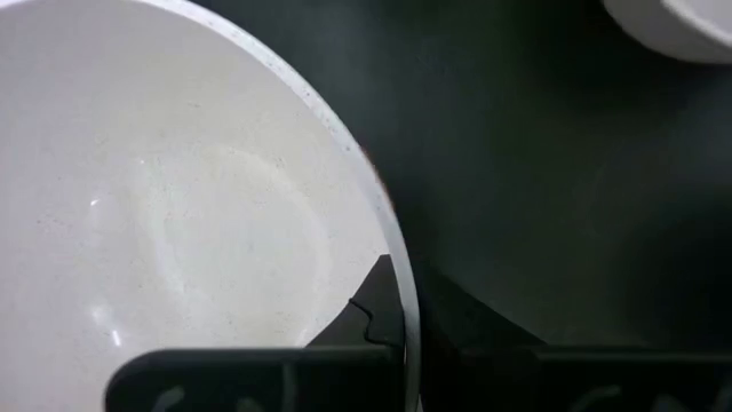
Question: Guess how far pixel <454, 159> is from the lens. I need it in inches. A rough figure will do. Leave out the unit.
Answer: 9

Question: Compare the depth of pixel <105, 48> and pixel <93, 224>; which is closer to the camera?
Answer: pixel <105, 48>

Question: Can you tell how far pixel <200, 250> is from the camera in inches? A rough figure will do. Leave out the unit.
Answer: 6

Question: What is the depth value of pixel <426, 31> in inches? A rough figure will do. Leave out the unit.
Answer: 9

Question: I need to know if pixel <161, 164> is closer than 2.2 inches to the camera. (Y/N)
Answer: N

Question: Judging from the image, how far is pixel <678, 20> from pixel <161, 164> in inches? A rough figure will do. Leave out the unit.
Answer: 8

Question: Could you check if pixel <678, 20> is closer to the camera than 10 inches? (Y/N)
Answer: Y

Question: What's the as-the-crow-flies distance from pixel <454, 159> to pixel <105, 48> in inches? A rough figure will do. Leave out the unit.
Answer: 7

